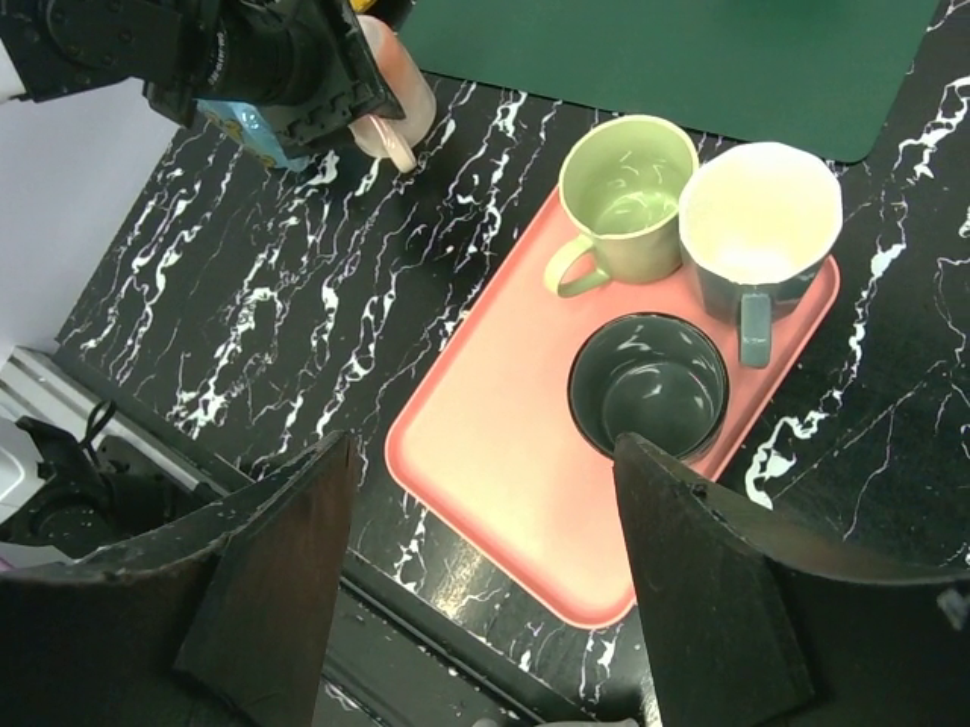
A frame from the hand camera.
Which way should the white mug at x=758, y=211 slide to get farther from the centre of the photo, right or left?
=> right
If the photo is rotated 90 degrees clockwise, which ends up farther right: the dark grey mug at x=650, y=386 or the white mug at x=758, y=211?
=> the white mug
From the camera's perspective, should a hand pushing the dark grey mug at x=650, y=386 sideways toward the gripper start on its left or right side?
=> right
